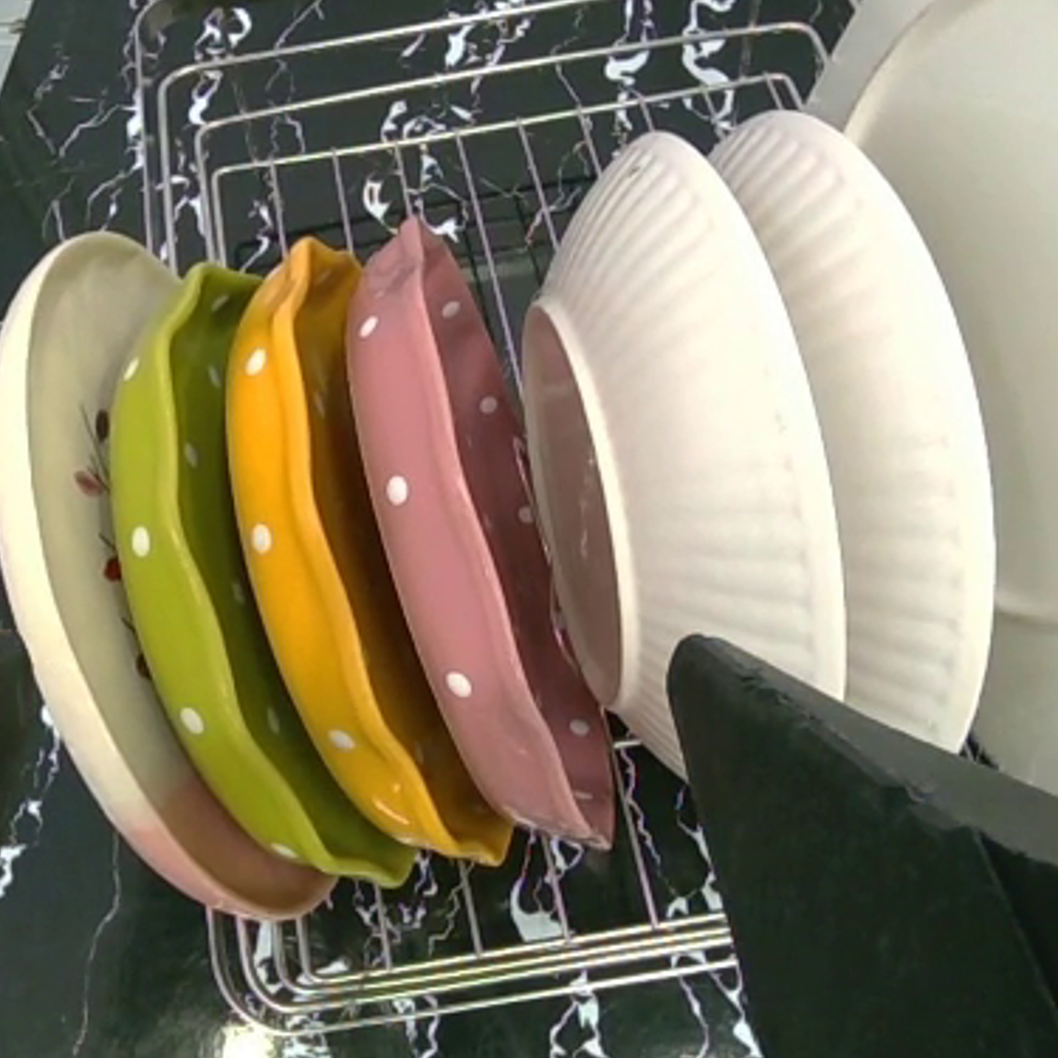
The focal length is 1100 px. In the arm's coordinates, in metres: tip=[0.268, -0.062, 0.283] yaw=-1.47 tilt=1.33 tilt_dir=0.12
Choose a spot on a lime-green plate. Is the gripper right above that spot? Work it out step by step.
Lime-green plate: pixel (196, 622)
Spot straight below the gripper: (427, 923)
Gap right in the picture ≈ -0.047 m
Gap up in the picture ≈ 0.044 m
Picture right, in the arm's axes = (cos(yaw), sin(yaw)) = (cos(-1.47), sin(-1.47)) = (0.101, -0.995)
Picture up, in the arm's axes = (-sin(yaw), cos(yaw)) = (0.995, 0.101)
Move = gap right × picture right + gap up × picture up = -0.047 × (0.101, -0.995) + 0.044 × (0.995, 0.101) = (0.039, 0.051) m
New position = tip + move = (0.268, -0.062) + (0.039, 0.051) = (0.307, -0.011) m
Length of the move = √(0.039² + 0.051²) = 0.064 m
Lined up (within 0.02 m)? 0.064 ≥ 0.02, so no
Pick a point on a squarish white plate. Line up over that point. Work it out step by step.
Squarish white plate: pixel (672, 433)
Spot straight below the gripper: (427, 923)
Gap right in the picture ≈ 0.065 m
Gap up in the picture ≈ 0.084 m
Picture right, in the arm's axes = (cos(yaw), sin(yaw)) = (cos(-1.47), sin(-1.47)) = (0.101, -0.995)
Picture up, in the arm's axes = (-sin(yaw), cos(yaw)) = (0.995, 0.101)
Move = gap right × picture right + gap up × picture up = 0.065 × (0.101, -0.995) + 0.084 × (0.995, 0.101) = (0.090, -0.056) m
New position = tip + move = (0.268, -0.062) + (0.090, -0.056) = (0.358, -0.118) m
Length of the move = √(0.090² + (-0.056)²) = 0.106 m
Lined up before moving (within 0.02 m)? 0.106 ≥ 0.02, so no
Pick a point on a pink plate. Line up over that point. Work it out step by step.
Pink plate: pixel (441, 444)
Spot straight below the gripper: (427, 923)
Gap right in the picture ≈ 0.011 m
Gap up in the picture ≈ 0.080 m
Picture right, in the arm's axes = (cos(yaw), sin(yaw)) = (cos(-1.47), sin(-1.47)) = (0.101, -0.995)
Picture up, in the arm's axes = (-sin(yaw), cos(yaw)) = (0.995, 0.101)
Move = gap right × picture right + gap up × picture up = 0.011 × (0.101, -0.995) + 0.080 × (0.995, 0.101) = (0.081, -0.003) m
New position = tip + move = (0.268, -0.062) + (0.081, -0.003) = (0.349, -0.065) m
Length of the move = √(0.081² + (-0.003)²) = 0.081 m
Lined up before moving (within 0.02 m)? 0.081 ≥ 0.02, so no
